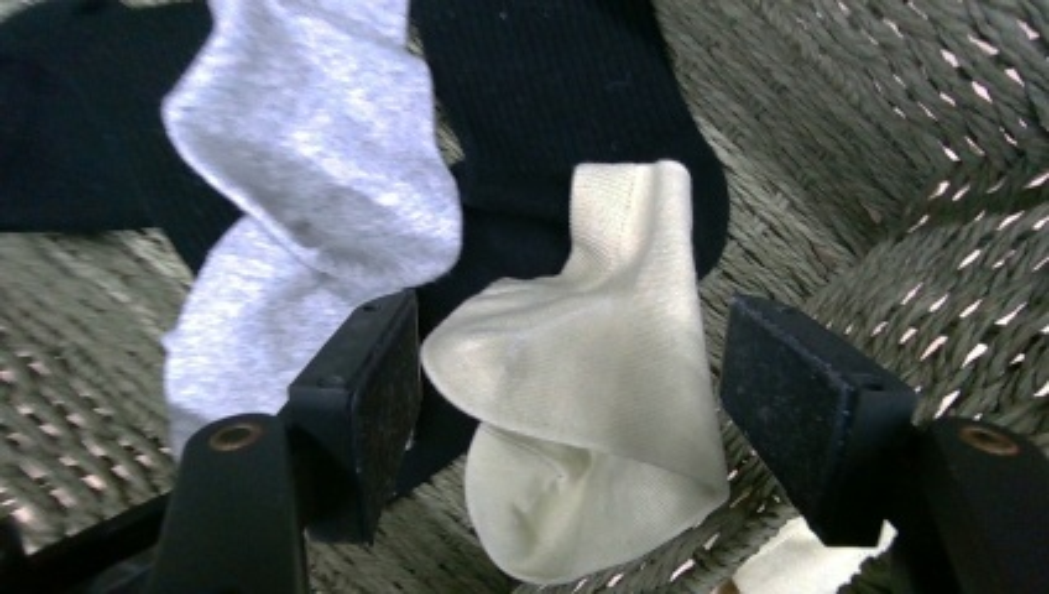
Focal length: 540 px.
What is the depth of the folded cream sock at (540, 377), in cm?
12.7
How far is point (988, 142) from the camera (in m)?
0.143
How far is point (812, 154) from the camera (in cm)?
17.5
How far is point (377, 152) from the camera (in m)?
0.163
